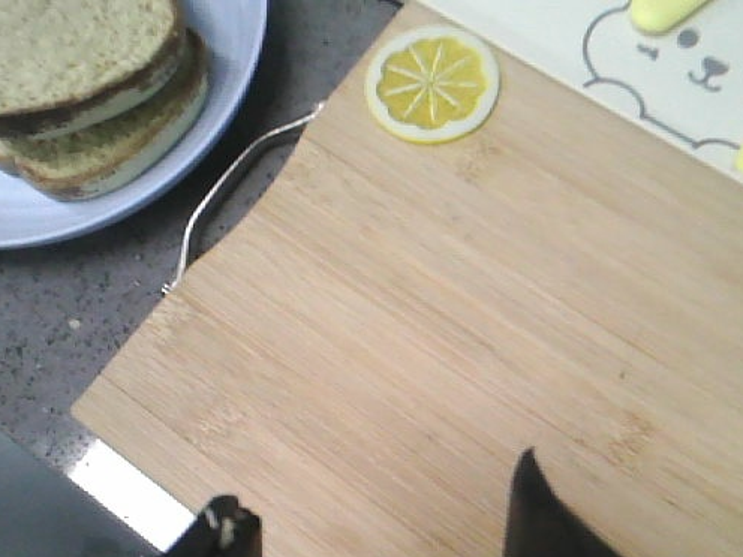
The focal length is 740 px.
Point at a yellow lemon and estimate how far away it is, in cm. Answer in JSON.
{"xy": [433, 75], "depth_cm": 32.9}
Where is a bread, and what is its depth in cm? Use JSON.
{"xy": [77, 165], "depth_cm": 32.4}
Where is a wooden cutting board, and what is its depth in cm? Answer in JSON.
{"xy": [546, 283], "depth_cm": 30.3}
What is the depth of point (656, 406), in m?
0.285
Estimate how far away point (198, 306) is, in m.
0.308
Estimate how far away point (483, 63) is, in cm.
32.9
